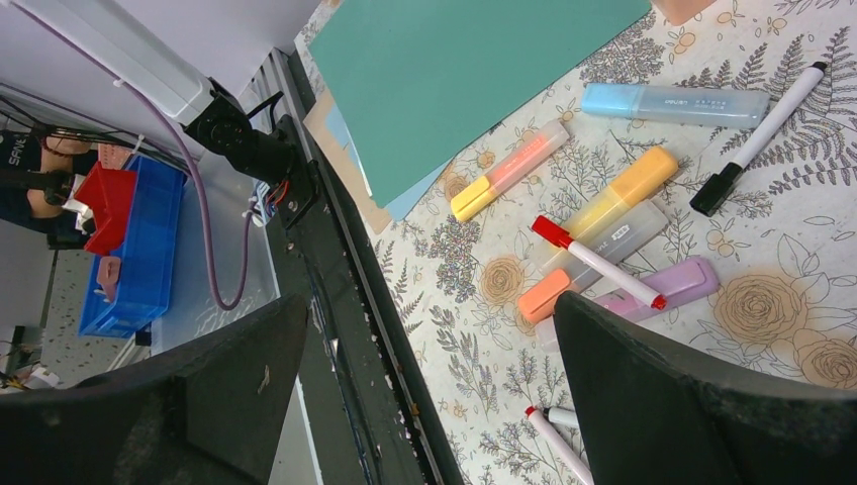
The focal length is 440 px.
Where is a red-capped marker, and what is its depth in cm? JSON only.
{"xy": [558, 236], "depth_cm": 30.9}
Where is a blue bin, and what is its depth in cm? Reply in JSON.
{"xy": [114, 318], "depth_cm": 76.7}
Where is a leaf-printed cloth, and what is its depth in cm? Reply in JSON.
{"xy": [775, 323], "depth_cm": 24.0}
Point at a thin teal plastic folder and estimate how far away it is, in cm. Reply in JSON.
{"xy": [436, 65], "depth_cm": 47.0}
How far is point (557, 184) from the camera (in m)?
0.350
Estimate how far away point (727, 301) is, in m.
0.257
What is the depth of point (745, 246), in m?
0.258
